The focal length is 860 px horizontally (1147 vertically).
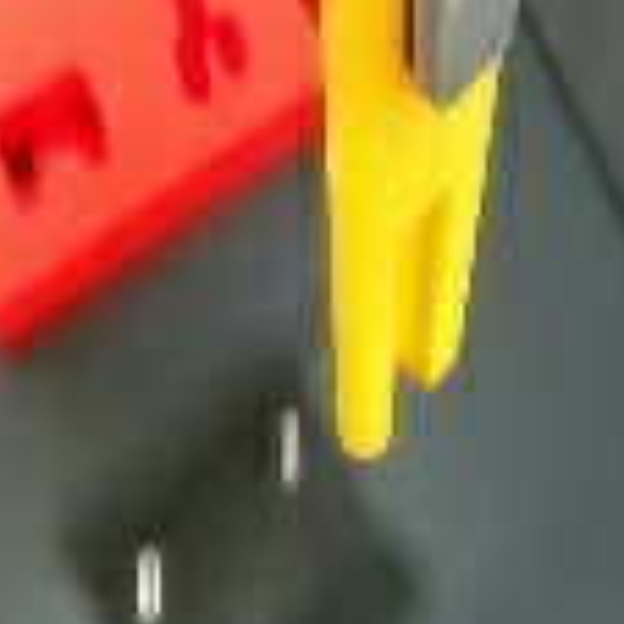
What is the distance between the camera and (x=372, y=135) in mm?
152

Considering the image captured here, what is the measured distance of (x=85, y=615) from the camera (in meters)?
0.382

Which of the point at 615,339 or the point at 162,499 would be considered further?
the point at 615,339

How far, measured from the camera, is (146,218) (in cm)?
36.6

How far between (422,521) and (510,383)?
0.075 metres

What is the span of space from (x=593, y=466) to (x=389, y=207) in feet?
1.104

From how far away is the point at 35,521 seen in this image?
1.253ft

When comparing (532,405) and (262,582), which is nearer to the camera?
(262,582)

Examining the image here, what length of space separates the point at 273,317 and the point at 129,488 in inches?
3.49

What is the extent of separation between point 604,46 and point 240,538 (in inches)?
11.26

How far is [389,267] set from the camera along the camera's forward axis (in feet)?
0.588

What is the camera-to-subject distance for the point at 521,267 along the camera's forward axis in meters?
0.471

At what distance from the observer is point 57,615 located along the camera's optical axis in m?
0.380

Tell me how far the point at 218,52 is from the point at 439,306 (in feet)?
0.690

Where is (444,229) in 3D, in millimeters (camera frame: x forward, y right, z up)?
(190, 30, 14)

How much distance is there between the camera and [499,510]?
1.458 feet

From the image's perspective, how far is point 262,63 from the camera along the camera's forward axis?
1.282 feet

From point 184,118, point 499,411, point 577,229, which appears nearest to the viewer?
point 184,118

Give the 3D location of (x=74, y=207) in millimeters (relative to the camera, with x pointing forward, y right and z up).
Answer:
(357, -96, 33)

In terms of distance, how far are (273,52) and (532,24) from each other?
0.184 meters

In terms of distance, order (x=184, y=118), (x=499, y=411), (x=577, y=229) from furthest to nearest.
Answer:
1. (x=577, y=229)
2. (x=499, y=411)
3. (x=184, y=118)

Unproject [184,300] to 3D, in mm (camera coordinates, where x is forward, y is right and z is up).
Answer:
(415, -59, 5)

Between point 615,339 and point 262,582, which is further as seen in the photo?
point 615,339
